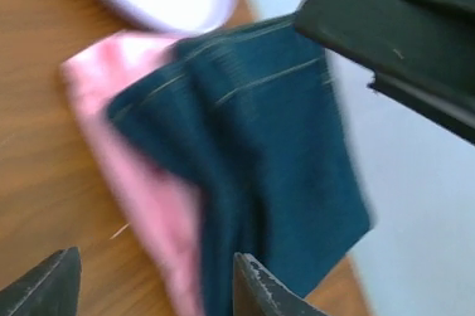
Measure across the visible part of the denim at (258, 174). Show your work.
True size ≈ 21.6 cm
Opposite edges: (194, 38), (313, 288)
Apparent size = √((313 - 194)² + (288 - 38)²) = 277 px
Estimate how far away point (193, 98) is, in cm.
32.2
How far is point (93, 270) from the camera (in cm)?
30.6
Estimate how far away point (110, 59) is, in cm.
33.5
